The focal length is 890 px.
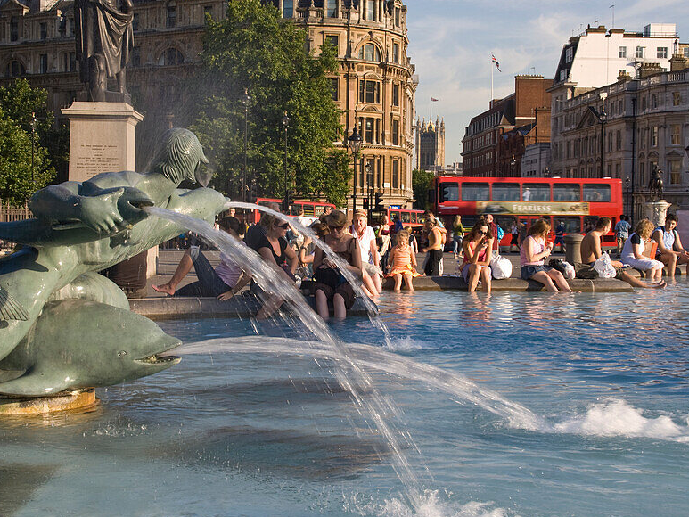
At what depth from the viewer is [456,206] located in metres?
40.6

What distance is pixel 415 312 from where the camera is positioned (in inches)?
475

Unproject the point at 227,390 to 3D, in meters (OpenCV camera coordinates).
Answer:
(-0.91, 1.03, 6.90)

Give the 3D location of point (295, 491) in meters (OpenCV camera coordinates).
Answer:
(-0.25, 1.17, 4.51)

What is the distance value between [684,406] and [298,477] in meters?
3.20

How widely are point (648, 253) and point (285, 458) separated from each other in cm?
1415

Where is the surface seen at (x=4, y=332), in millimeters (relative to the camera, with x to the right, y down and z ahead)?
(-1946, 426, 5062)

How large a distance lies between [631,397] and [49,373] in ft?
13.8

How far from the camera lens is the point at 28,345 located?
543cm

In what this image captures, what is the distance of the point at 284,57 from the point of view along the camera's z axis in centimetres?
5379

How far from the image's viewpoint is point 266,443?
5398mm

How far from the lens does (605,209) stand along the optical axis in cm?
4090

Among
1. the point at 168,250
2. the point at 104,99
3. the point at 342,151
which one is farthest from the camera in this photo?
the point at 342,151

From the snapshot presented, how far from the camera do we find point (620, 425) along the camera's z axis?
5902 mm

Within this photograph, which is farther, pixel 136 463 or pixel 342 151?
pixel 342 151

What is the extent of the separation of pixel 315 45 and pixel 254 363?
73.4 meters

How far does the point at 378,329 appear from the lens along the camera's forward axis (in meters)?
10.3

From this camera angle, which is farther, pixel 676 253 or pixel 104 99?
pixel 676 253

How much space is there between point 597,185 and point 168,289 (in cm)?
3245

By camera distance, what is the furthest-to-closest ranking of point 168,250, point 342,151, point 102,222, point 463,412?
point 342,151, point 168,250, point 463,412, point 102,222

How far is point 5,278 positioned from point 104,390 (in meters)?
1.86

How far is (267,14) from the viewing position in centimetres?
5302

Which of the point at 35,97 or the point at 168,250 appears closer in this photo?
the point at 168,250
